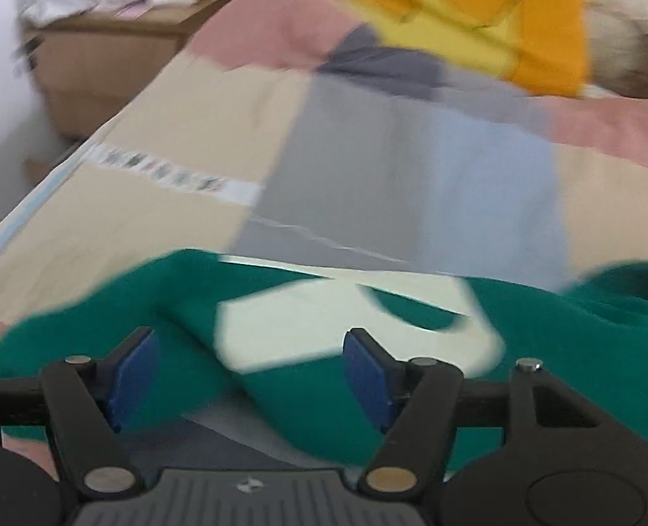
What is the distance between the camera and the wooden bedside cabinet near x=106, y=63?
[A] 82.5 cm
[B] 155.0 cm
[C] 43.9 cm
[A]
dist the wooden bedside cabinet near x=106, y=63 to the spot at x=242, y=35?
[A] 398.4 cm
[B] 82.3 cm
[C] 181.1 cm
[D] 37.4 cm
[D]
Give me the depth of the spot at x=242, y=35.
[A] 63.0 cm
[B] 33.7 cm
[A]
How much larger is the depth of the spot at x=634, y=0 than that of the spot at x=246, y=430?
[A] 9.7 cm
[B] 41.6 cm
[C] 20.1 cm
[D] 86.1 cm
[B]
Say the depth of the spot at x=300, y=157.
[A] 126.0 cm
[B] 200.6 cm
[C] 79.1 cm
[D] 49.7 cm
[D]
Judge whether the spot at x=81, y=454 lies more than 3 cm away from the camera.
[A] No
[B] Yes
[B]
